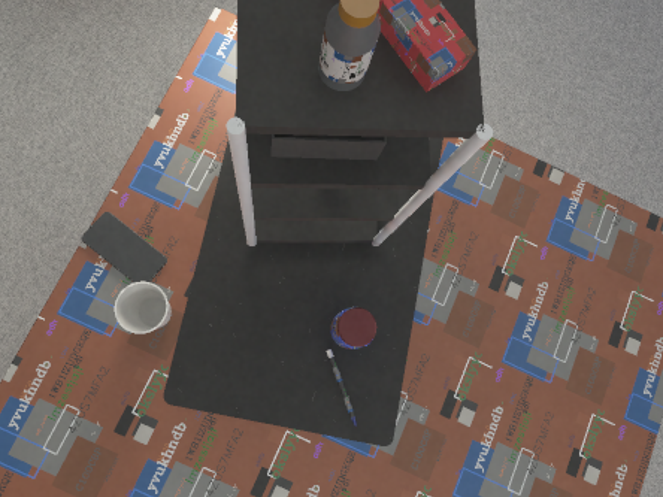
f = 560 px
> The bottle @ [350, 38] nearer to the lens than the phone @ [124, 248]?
Yes
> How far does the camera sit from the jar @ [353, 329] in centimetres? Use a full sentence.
The jar @ [353, 329] has a depth from the camera of 92.6 cm.
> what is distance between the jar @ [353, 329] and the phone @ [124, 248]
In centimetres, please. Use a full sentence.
The distance separating the jar @ [353, 329] and the phone @ [124, 248] is roughly 43.3 cm.
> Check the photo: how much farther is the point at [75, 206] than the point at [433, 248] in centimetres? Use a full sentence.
The depth gap between the point at [433, 248] and the farther point at [75, 206] is 72.9 cm.
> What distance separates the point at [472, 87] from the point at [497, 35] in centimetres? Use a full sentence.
As the crow flies, the point at [472, 87] to the point at [497, 35] is 175.5 cm.
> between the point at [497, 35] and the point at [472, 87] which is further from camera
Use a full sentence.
Of the two, the point at [497, 35] and the point at [472, 87], the farther is the point at [497, 35].
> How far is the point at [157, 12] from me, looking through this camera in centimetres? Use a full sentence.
The distance between the camera and the point at [157, 12] comes out to 195.4 cm.
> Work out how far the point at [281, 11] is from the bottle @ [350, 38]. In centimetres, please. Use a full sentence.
From the point at [281, 11] to the bottle @ [350, 38] it is 12.3 cm.
